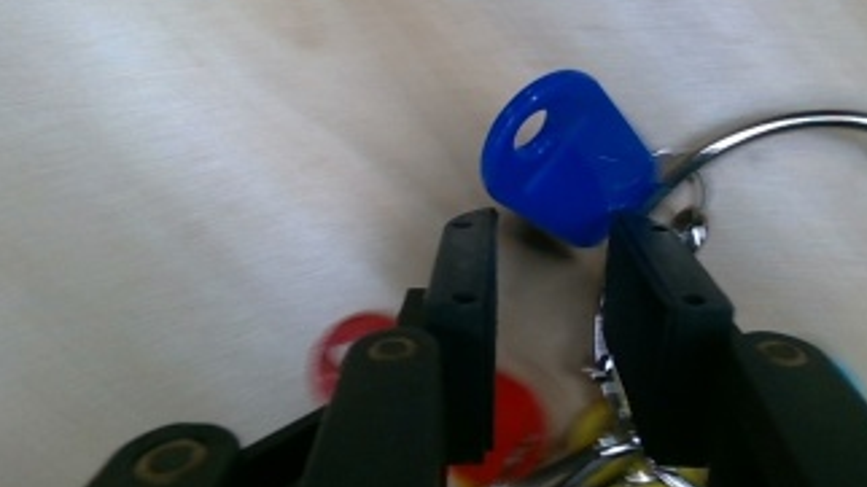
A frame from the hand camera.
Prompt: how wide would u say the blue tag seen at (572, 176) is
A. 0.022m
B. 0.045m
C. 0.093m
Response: A.

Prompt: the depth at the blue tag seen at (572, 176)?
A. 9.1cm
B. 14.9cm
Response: A.

